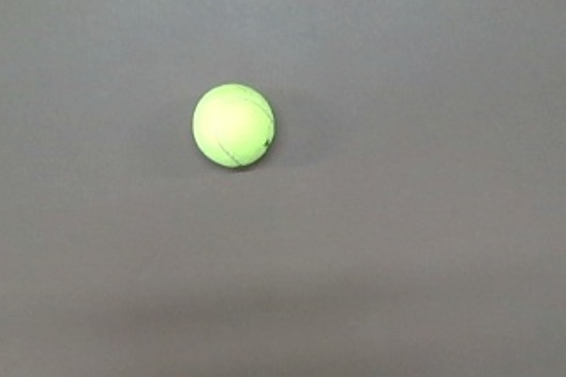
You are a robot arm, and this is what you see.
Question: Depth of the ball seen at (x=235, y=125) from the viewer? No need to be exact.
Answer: The depth is 53 centimetres.

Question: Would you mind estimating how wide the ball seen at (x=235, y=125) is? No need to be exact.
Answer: About 6 centimetres, judging by the image.

